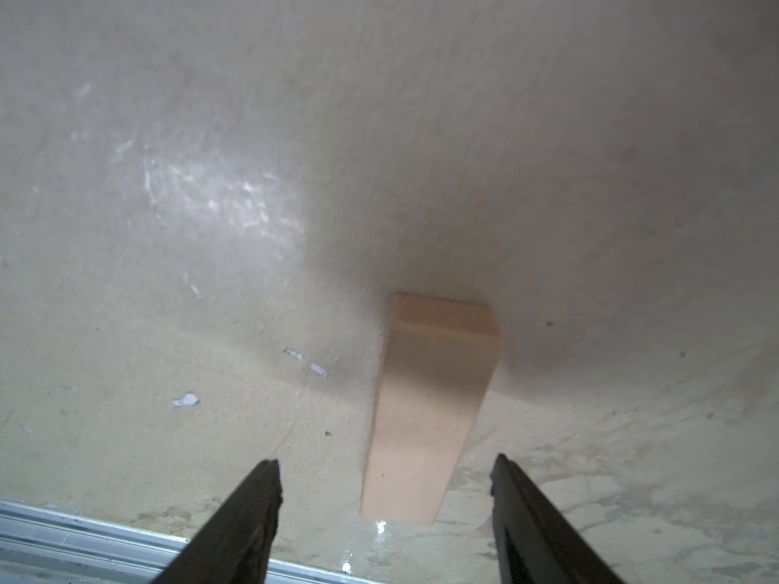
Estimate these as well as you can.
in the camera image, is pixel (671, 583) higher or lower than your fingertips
Lower
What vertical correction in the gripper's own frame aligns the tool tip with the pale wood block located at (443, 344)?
Up by 1.6 inches
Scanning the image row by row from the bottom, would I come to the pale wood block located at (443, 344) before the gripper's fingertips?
No
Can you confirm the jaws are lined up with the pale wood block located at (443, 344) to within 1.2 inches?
No
